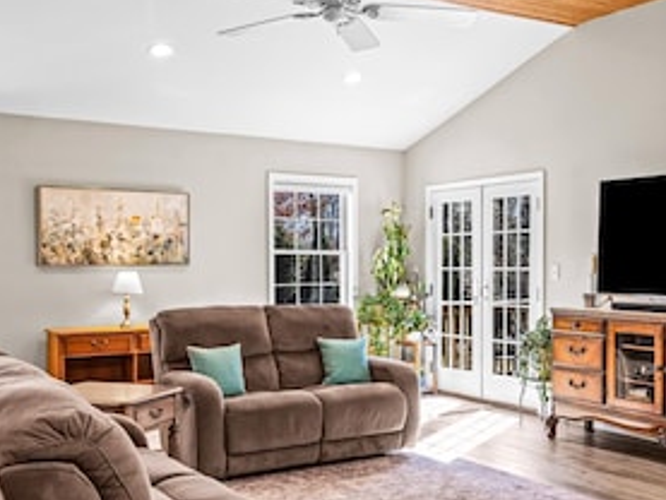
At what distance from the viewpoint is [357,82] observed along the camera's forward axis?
23.2ft

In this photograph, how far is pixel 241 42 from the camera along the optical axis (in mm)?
6193

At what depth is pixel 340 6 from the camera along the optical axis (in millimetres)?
3762

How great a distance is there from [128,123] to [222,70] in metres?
1.18

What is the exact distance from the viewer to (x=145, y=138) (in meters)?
7.41

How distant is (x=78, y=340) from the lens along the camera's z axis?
6.65 m

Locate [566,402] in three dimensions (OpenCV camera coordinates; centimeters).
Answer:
(169, 110, 602)

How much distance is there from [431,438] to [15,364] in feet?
13.7

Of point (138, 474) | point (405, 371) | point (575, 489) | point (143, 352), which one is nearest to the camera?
point (138, 474)

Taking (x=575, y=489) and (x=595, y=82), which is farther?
(x=595, y=82)

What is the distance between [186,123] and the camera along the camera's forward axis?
7444 millimetres

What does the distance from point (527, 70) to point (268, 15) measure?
2.52 m

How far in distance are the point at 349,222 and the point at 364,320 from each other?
1.00m

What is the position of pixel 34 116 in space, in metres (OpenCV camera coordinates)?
(-2.38, -1.07, 6.88)

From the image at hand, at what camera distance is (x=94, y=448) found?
1772mm

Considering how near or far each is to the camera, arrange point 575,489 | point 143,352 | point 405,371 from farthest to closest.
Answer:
point 143,352, point 405,371, point 575,489

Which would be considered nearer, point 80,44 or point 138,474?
point 138,474

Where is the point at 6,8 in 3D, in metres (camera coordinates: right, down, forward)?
(-2.01, -1.49, 5.32)

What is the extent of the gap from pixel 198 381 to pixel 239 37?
8.33ft

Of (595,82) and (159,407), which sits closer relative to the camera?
(159,407)

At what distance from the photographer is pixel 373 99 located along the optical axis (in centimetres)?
744

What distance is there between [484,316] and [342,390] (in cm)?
251

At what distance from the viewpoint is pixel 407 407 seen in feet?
18.7
